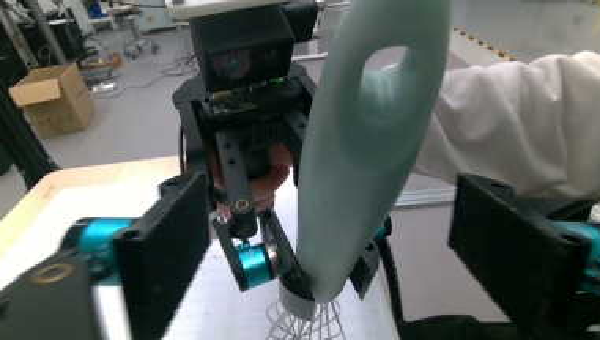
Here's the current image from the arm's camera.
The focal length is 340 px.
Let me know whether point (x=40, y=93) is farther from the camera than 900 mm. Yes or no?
Yes.
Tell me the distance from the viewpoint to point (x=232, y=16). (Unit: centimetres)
Around 14.9 cm.
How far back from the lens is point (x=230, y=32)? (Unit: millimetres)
Around 147 mm.
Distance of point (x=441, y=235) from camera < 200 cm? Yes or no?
Yes.
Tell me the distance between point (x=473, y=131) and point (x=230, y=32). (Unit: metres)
Around 0.235 m.
